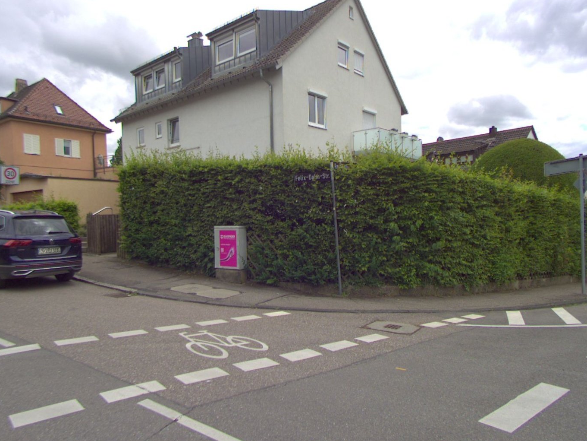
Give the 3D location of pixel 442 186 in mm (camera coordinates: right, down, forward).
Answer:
(3319, -727, 9903)

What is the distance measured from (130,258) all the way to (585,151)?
13208 millimetres

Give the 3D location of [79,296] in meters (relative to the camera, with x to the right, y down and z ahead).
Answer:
(-4.27, 1.46, 8.21)

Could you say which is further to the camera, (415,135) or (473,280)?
(415,135)

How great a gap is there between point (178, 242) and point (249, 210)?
8.37 feet

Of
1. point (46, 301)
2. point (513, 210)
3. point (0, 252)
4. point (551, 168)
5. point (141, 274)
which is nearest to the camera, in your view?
point (46, 301)

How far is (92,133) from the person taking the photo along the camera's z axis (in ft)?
116

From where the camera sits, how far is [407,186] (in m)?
9.60

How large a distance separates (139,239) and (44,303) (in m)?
4.81

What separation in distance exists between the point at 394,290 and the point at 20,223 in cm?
833

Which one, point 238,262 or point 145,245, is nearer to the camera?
point 238,262

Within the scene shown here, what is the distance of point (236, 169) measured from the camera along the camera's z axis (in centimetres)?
997

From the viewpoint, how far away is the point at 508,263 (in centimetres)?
1185

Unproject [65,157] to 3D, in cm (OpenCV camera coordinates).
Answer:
(-1840, -493, 3327)

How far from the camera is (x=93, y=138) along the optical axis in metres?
35.3

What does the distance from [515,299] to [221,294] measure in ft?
22.0

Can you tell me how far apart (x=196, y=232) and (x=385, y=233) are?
461 cm

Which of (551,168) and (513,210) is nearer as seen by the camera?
(513,210)

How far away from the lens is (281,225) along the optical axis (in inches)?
385

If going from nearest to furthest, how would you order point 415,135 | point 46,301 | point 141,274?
point 46,301 → point 141,274 → point 415,135

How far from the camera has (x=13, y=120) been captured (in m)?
30.1

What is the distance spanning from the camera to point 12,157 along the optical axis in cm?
2996

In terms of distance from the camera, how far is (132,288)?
9046 millimetres
